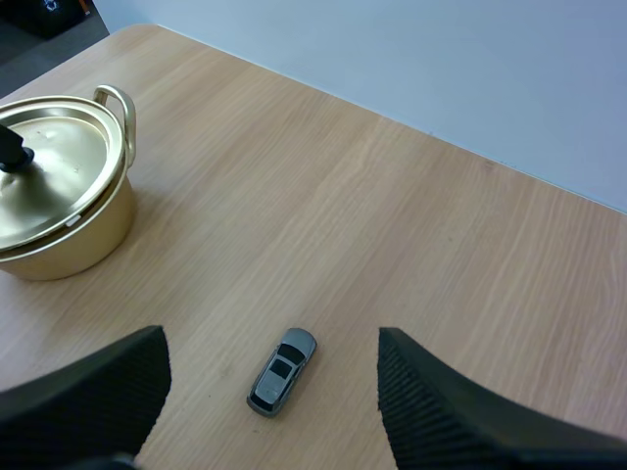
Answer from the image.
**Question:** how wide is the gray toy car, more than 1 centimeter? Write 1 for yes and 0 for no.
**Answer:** 1

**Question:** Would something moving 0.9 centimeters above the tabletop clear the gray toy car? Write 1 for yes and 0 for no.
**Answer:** 0

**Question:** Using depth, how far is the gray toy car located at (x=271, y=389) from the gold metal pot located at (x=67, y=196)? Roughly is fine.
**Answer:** 22 centimeters

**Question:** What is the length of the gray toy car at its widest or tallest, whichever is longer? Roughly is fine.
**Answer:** 7 centimeters

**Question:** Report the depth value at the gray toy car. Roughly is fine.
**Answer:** 27 centimeters

